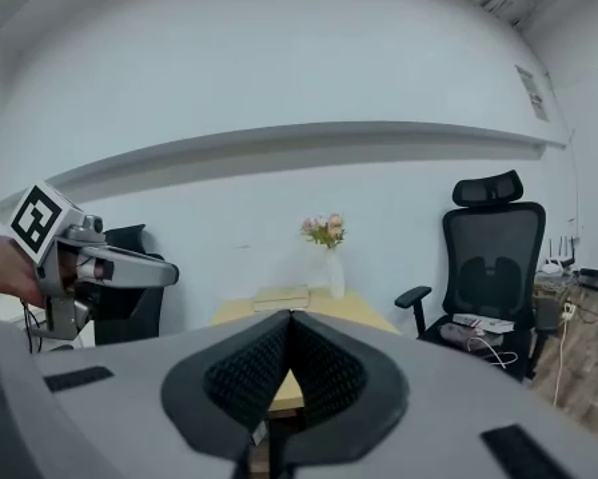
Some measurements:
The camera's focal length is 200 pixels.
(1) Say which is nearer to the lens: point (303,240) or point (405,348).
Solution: Point (405,348)
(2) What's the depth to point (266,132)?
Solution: ~81 centimetres
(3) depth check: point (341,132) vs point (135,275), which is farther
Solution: Point (341,132)
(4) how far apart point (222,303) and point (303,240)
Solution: ~50 centimetres
